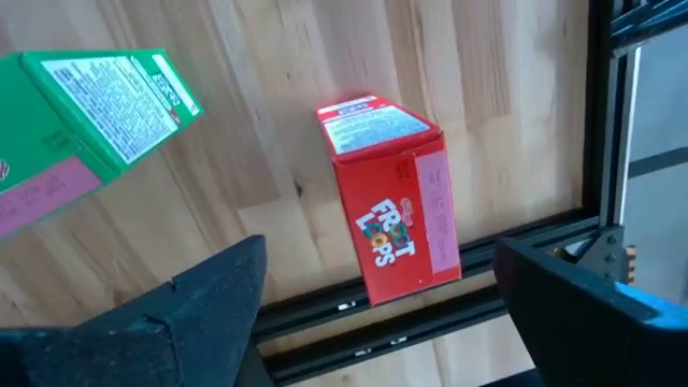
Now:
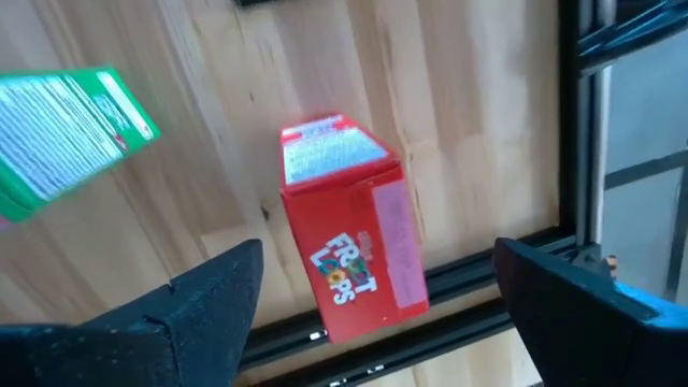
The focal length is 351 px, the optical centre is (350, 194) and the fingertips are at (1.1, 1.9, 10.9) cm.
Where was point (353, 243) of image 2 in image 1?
[395, 209]
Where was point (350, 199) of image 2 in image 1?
[396, 168]
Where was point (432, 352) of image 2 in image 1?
[454, 325]
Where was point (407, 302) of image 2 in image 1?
[442, 266]
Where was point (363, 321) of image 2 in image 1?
[401, 284]
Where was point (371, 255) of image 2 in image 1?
[411, 221]
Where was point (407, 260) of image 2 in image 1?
[444, 227]
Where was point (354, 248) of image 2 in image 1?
[396, 214]
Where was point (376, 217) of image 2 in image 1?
[418, 185]
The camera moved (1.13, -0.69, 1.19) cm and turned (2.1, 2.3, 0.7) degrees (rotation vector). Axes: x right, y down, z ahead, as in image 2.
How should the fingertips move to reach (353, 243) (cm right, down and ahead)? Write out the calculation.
Same point in image 1: (395, 209)
Lens distortion: small
Without the rotation = (395, 209) rotated by (-2.1, -2.3, -0.7) degrees = (381, 221)
Parallax in x = 381 - 353 = 28 px
Pixels from centre = 381 - 350 = 31 px
Depth = (focal length · move right - pixels from centre · move ahead) / parallax = (351 · 1.13 - 31 · 1.19) / 28 = (396.63 - 36.89) / 28 = 359.74 / 28 = 12.8 cm
Right of the camera = (x - centre x) · depth / focal length = (353 - 350) · 12.8 / 351 = 0.1 cm
Down from the camera = (y - centre y) · depth / focal length = (243 - 194) · 12.8 / 351 = 1.8 cm
From the fingertips = (right, down, depth) - fingertips = (0.1, 1.8, 12.8) - (1.1, 1.9, 10.9) = (-1.0, -0.1, 1.9) cm
Between the fingers? no
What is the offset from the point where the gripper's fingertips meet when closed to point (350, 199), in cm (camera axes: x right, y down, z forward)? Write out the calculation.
Same point in image 1: (396, 168)
Lens distortion: small
Without the rotation = (396, 168) rotated by (-2.1, -2.3, -0.7) degrees = (381, 181)
Parallax in x = 381 - 350 = 31 px
Pixels from centre = 381 - 350 = 31 px
Depth = (focal length · move right - pixels from centre · move ahead) / parallax = (351 · 1.13 - 31 · 1.19) / 31 = (396.63 - 36.89) / 31 = 359.74 / 31 = 11.6 cm
Right of the camera = (x - centre x) · depth / focal length = (350 - 350) · 11.6 / 351 = 0.0 cm
Down from the camera = (y - centre y) · depth / focal length = (199 - 194) · 11.6 / 351 = 0.2 cm
From the fingertips = (right, down, depth) - fingertips = (0.0, 0.2, 11.6) - (1.1, 1.9, 10.9) = (-1.1, -1.7, 0.7) cm
Between the fingers? maybe
